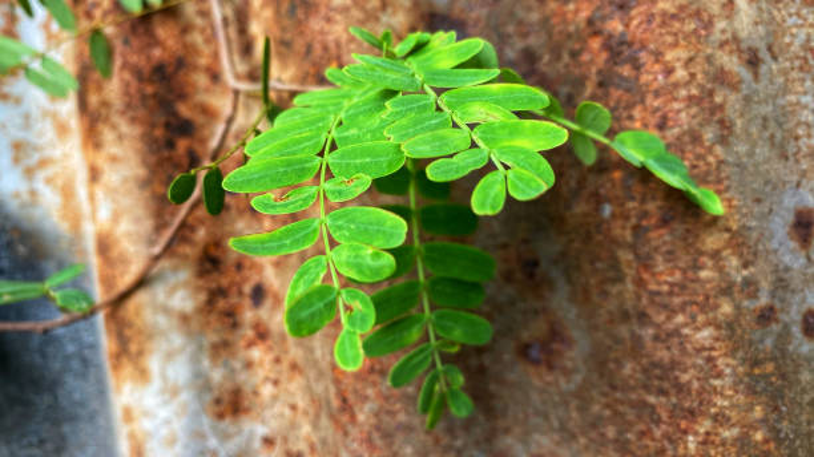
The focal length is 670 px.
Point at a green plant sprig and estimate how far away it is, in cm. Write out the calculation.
Position in the image: (390, 156)
Edge pixels: (290, 331), (518, 76)
Apparent size = √((518 − 290)² + (331 − 76)²) = 342 px
True size ≈ 5.9 cm
Distance from the camera = focal length × true size / apparent size = 670 × 5.9 / 342 = 11.6 cm
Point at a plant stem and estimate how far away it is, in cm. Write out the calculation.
Position in the image: (420, 267)
Edge pixels: (407, 161), (442, 389)
Apparent size = √((442 − 407)² + (389 − 161)²) = 231 px
True size ≈ 4.9 cm
Distance from the camera = focal length × true size / apparent size = 670 × 4.9 / 231 = 14.2 cm
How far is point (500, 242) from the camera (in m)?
0.170
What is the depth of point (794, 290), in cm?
14.2
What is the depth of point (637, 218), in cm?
14.6
